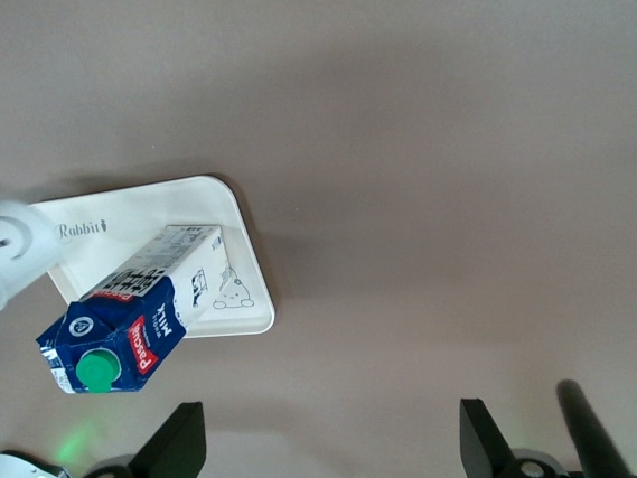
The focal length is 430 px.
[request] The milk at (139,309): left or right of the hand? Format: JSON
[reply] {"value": "left"}
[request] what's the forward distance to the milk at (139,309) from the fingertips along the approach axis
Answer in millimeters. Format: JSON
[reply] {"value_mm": 215}
